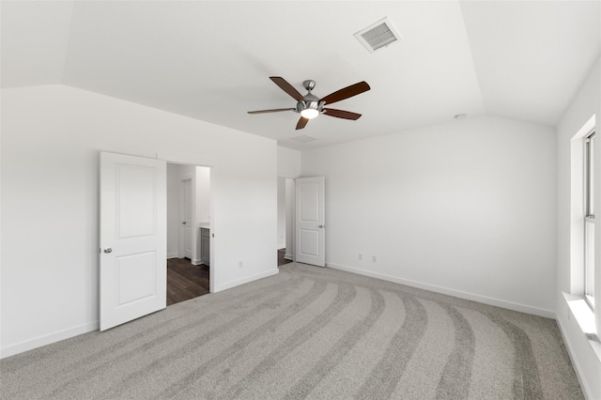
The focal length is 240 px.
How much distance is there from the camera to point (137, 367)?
2.12 m

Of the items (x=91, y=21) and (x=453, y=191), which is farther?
(x=453, y=191)

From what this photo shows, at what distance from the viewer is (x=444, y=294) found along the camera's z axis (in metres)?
3.83

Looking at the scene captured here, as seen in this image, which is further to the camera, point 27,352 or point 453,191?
point 453,191

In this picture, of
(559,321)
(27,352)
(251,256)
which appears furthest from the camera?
(251,256)

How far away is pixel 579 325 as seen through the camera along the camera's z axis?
188 cm

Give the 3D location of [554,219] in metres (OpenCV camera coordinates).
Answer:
(3.24, 0.25, 3.06)

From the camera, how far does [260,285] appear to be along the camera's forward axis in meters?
4.16

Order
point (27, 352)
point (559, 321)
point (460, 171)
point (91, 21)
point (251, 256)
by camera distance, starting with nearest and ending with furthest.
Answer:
point (91, 21) < point (27, 352) < point (559, 321) < point (460, 171) < point (251, 256)

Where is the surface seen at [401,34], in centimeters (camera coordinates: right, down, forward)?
(74, -122, 177)

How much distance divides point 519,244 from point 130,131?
17.6 feet

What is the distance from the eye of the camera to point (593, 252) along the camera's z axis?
226 cm

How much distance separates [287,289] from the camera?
13.0ft

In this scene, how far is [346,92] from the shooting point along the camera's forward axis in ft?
7.00

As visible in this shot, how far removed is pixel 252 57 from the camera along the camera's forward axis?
2.08 m

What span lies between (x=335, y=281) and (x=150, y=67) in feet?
13.2

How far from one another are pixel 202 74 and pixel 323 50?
123cm

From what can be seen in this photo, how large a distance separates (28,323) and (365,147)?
520 centimetres

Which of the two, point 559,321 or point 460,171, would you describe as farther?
point 460,171

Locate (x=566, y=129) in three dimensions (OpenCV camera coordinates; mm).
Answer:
(2839, -756, 2561)

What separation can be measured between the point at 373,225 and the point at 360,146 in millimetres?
1613

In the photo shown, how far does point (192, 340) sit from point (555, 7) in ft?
12.4

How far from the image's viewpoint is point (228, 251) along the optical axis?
4094 mm
